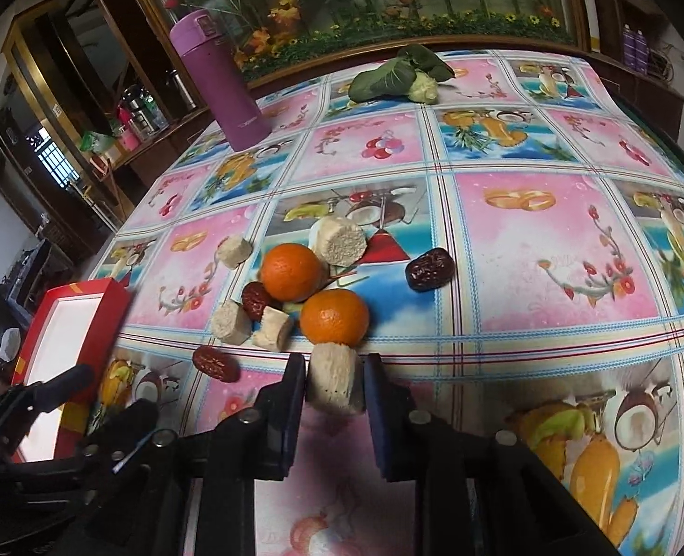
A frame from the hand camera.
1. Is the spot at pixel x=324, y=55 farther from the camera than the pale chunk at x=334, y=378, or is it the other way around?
The spot at pixel x=324, y=55.
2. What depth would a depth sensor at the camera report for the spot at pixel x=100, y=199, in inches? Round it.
~61 inches.
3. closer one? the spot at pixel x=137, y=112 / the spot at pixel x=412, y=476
The spot at pixel x=412, y=476.
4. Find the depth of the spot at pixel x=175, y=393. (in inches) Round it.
~6 inches.
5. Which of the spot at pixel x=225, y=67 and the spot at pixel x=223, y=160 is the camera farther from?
The spot at pixel x=223, y=160.
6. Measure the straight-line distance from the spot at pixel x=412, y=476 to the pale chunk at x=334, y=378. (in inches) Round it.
~2 inches.
